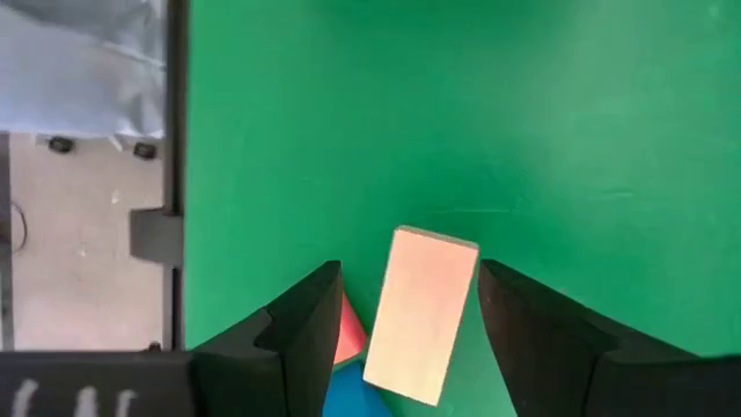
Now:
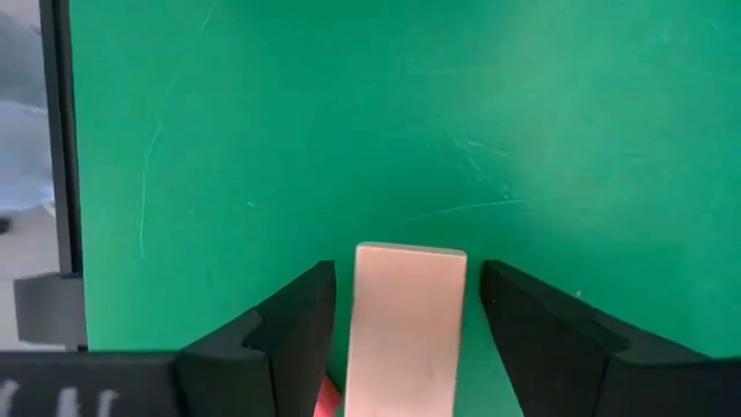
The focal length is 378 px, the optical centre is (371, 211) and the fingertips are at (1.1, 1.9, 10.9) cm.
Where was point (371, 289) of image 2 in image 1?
[401, 264]
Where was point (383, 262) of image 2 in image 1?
[413, 245]
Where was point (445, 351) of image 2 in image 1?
[449, 320]
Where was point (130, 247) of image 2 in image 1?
[221, 205]
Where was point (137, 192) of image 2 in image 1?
[232, 167]
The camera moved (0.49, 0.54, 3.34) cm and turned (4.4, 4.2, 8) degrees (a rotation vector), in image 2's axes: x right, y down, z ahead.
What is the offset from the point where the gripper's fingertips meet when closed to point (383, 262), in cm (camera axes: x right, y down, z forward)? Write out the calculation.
Match in image 1: (413, 245)
Lens distortion: small
Corrected for the turn = (413, 245) rotated by (-4.4, -4.2, -8) degrees = (392, 270)
Parallax in x = 392 - 383 = 9 px, too small to triangulate
Depth ~ 9.3 cm
Right of the camera = (x - centre x) * depth / focal length = (383 - 371) * 9.3 / 378 = 0.3 cm
Down from the camera = (y - centre y) * depth / focal length = (262 - 211) * 9.3 / 378 = 1.3 cm
From the fingertips = (right, down, depth) - fingertips = (0.3, 1.3, 9.3) - (1.1, 1.9, 10.9) = (-0.8, -0.6, -1.6) cm
Would the fingertips close on that exact spot? maybe
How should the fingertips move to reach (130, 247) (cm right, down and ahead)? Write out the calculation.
Match in image 1: (221, 205)
Lens distortion: small
Corrected for the turn = (221, 205) rotated by (-4.4, -4.2, -8) degrees = (190, 258)
Parallax in x = 190 - 130 = 60 px
Pixels from centre = 190 - 371 = -181 px
Depth = (focal length * move right - pixels from centre * move ahead) / parallax = (378 * 0.49 - (-181) * 3.34) / 60 = (185.22 - (-604.54)) / 60 = 789.76 / 60 = 13.2 cm
Right of the camera = (x - centre x) * depth / focal length = (130 - 371) * 13.2 / 378 = -8.4 cm
Down from the camera = (y - centre y) * depth / focal length = (247 - 211) * 13.2 / 378 = 1.3 cm
From the fingertips = (right, down, depth) - fingertips = (-8.4, 1.3, 13.2) - (1.1, 1.9, 10.9) = (-9.5, -0.6, 2.3) cm
Would the fingertips close on that exact spot? no
